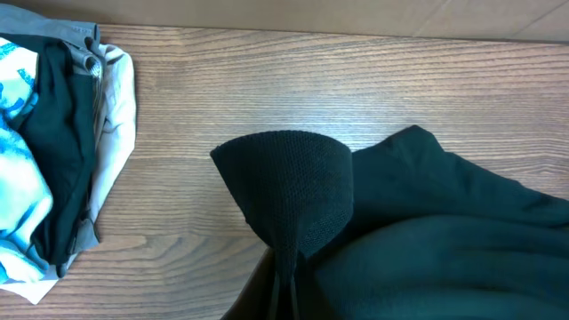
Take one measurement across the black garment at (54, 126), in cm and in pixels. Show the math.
Physical span ≈ 18.4 cm
Opposite edges: (44, 38), (69, 248)
Span in pixels = √((69 − 44)² + (248 − 38)²) = 211 px
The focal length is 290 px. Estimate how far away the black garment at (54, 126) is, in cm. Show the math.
Depth = focal length × physical span ÷ span in pixels = 290 × 18.4 ÷ 211 = 25.3 cm
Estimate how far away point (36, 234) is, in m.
0.22
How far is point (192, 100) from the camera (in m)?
0.35
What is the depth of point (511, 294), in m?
0.32
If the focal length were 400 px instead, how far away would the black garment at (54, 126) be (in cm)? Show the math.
Depth = focal length × physical span ÷ span in pixels = 400 × 18.4 ÷ 211 = 34.9 cm
